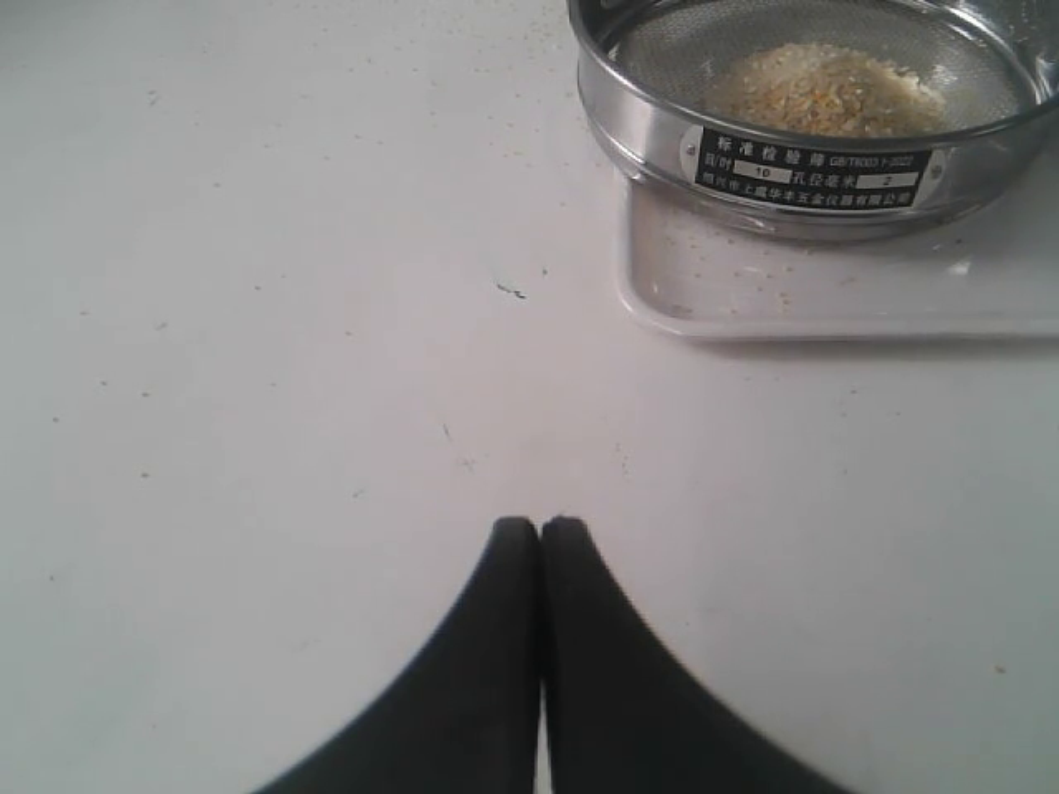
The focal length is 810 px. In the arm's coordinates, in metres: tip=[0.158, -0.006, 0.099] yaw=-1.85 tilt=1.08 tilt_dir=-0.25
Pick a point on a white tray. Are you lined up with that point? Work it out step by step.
White tray: pixel (977, 277)
Going straight down, the gripper lands at: (553, 776)
Error right in the image ≈ 0.156 m
Error up in the image ≈ 0.163 m
Image right, in the arm's axes = (cos(yaw), sin(yaw)) = (cos(-1.85), sin(-1.85)) = (-0.276, -0.961)
Image up, in the arm's axes = (-sin(yaw), cos(yaw)) = (0.961, -0.276)
Move = error right × image right + error up × image up = 0.156 × (-0.276, -0.961) + 0.163 × (0.961, -0.276) = (0.114, -0.195) m
New position = tip + move = (0.158, -0.006) + (0.114, -0.195) = (0.272, -0.201) m
Length of the move = √(0.114² + (-0.195)²) = 0.226 m
Lined up (within 0.02 m)? 0.226 ≥ 0.02, so no
